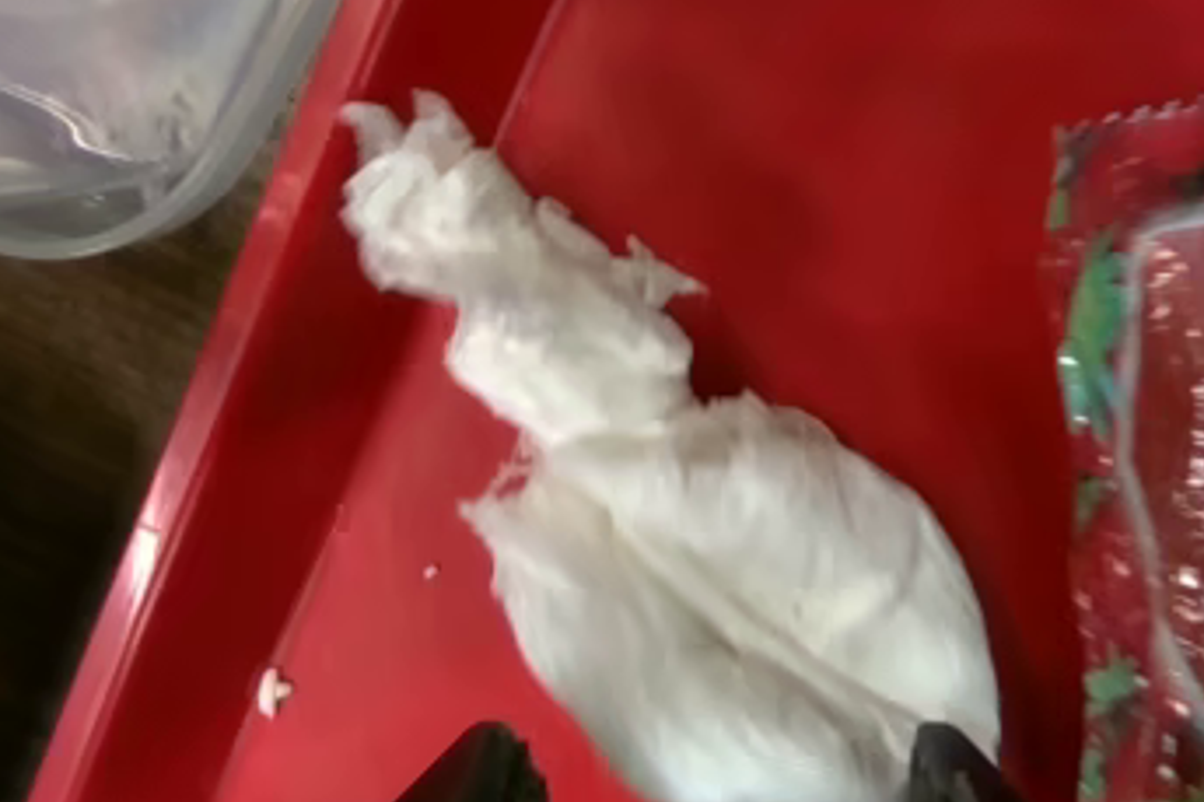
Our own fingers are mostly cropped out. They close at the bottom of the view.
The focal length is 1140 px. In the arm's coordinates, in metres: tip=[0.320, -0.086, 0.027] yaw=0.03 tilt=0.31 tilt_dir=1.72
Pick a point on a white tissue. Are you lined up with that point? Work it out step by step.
White tissue: pixel (733, 586)
Where the gripper would land: (718, 722)
Offset right in the image ≈ 0.000 m
Offset up in the image ≈ 0.012 m
Image right, in the arm's axes = (cos(yaw), sin(yaw)) = (cos(0.03), sin(0.03)) = (1.000, 0.030)
Image up, in the arm's axes = (-sin(yaw), cos(yaw)) = (-0.030, 1.000)
Move = offset right · image right + offset up · image up = 0.000 · (1.000, 0.030) + 0.012 · (-0.030, 1.000) = (0.000, 0.012) m
Target = tip + move = (0.320, -0.086) + (0.000, 0.012) = (0.320, -0.074) m
Distance to move = √(0.000² + 0.012²) = 0.012 m
Lined up (within 0.02 m)? 0.012 < 0.02, so yes
